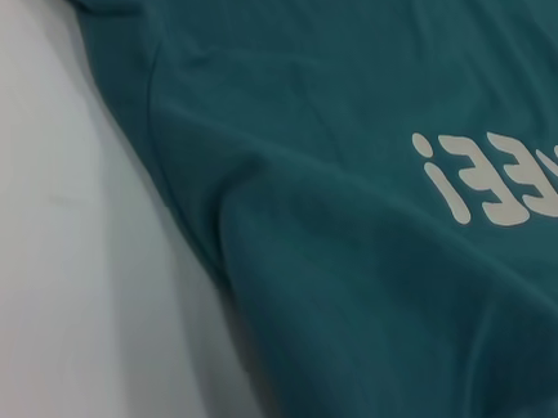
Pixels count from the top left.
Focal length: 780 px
Q: Which of the spot at (77,36) or the spot at (438,401) is the shorter distance from the camera?
A: the spot at (77,36)
B: the spot at (438,401)
A: B
Q: The spot at (284,345) vs the spot at (164,187): is the first one nearer the camera?
A: Yes
B: No
A: A
Q: Along the viewing direction, how far away is the spot at (425,28)?
A: 43.8 centimetres
B: 24.3 centimetres
C: 78.9 centimetres
A: A
Q: Checking: how far is the spot at (333,318) from my camera right now?
A: 22.9 centimetres
B: 5.6 centimetres
C: 11.4 centimetres
D: 46.2 centimetres
A: A
Q: Guess how far the spot at (84,145) is from the lens.
A: 25.2 centimetres
B: 45.7 centimetres
A: A
Q: Determine the distance from the spot at (77,36) to the spot at (284,345).
A: 6.9 centimetres
B: 13.8 centimetres
A: B
